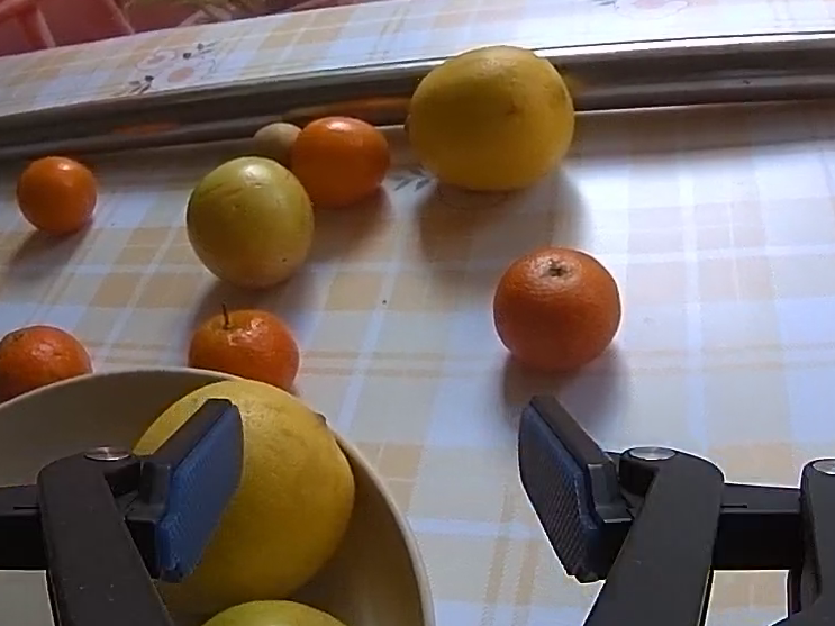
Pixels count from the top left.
**Question:** Would shoving the yellow-green fruit located at (247, 210) rightward bring it closer to the middle of the picture?
**Answer:** Yes

**Question:** In the horizontal range covered by the yellow-green fruit located at (247, 210) and the large yellow dimpled citrus located at (490, 119), is the yellow-green fruit located at (247, 210) at the right or left end?
**Answer:** Left

